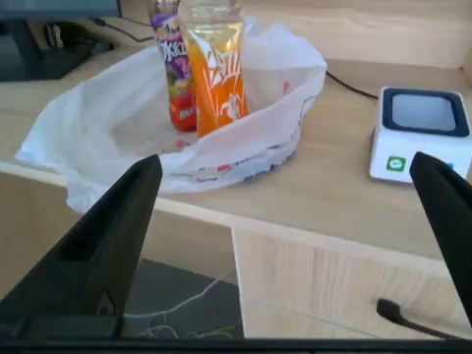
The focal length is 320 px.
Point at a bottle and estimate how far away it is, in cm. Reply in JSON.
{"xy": [212, 25], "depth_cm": 30.6}
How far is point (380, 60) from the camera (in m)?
0.680
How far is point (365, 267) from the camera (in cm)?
30.8
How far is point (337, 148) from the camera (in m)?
0.428
